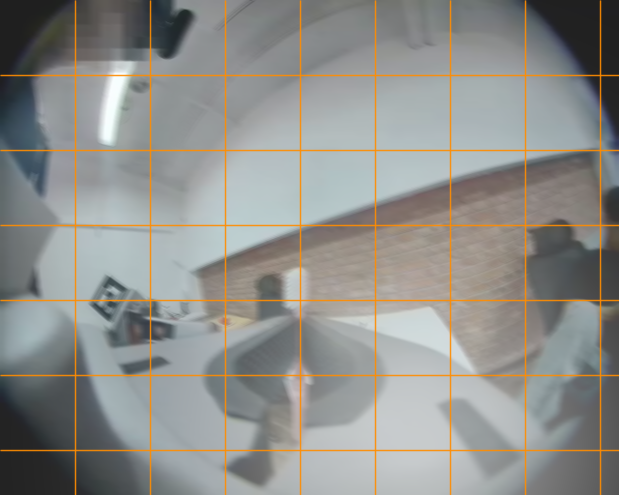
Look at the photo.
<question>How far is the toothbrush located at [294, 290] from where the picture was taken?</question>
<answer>10cm</answer>
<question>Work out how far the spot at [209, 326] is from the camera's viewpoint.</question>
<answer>17cm</answer>
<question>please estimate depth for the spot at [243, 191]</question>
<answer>125cm</answer>
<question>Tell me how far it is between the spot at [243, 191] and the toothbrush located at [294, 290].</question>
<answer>140cm</answer>
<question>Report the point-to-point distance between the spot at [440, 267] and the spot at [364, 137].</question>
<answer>92cm</answer>
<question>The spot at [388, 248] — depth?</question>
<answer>83cm</answer>
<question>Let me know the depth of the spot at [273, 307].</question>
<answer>101cm</answer>
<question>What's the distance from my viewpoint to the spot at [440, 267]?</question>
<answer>68cm</answer>
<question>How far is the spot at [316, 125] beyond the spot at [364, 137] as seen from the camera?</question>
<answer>15cm</answer>
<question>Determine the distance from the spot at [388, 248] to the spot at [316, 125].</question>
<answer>103cm</answer>
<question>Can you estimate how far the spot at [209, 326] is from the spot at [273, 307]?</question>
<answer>91cm</answer>
